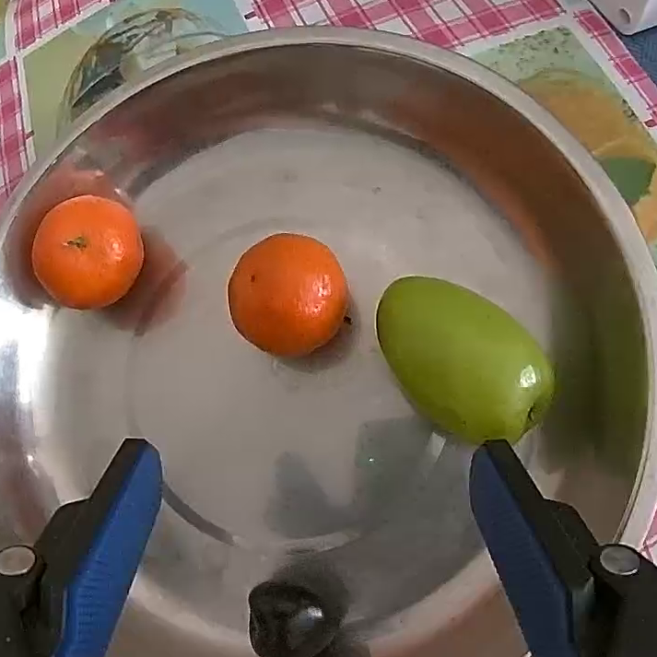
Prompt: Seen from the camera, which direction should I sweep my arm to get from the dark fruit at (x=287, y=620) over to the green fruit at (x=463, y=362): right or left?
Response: right

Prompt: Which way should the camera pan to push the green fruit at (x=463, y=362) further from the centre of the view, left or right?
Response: left

